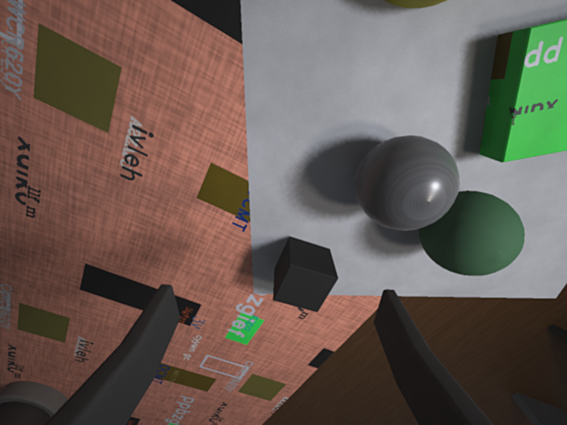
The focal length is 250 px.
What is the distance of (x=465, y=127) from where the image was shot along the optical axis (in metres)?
0.194

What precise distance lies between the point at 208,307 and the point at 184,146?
0.181 m

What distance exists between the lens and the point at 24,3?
0.158m

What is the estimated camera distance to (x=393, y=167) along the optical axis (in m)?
0.153

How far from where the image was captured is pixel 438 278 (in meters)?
0.264

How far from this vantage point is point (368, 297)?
27.7cm

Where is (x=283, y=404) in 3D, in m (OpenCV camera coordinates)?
(0.003, 1.247, 1.616)

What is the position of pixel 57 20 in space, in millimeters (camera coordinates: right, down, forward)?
(-147, -125, 162)

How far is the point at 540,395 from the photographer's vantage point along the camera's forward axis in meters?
1.572

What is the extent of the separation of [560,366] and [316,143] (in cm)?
220.1

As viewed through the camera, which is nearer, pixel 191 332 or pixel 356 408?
pixel 191 332

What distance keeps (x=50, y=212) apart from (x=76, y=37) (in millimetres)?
151

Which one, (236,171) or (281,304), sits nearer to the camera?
(236,171)

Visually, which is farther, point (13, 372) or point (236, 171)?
point (13, 372)

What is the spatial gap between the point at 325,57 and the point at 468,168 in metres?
0.149

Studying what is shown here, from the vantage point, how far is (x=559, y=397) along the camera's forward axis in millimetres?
1580

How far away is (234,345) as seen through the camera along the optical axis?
0.314 meters

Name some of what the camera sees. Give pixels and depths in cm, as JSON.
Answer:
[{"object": "block", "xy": [304, 275], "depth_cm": 20.6}, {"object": "ball", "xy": [407, 182], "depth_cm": 14.8}]
